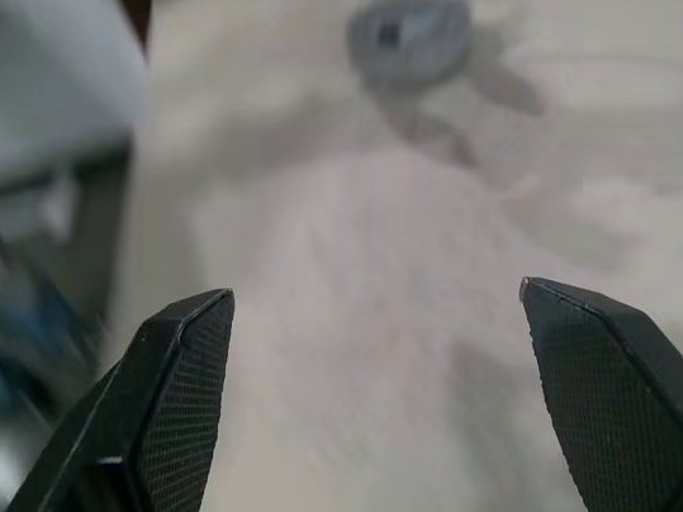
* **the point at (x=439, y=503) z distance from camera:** 18 cm.
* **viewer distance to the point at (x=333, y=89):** 36 cm.
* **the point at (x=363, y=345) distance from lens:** 23 cm.
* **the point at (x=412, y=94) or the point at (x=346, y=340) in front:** The point at (x=346, y=340).
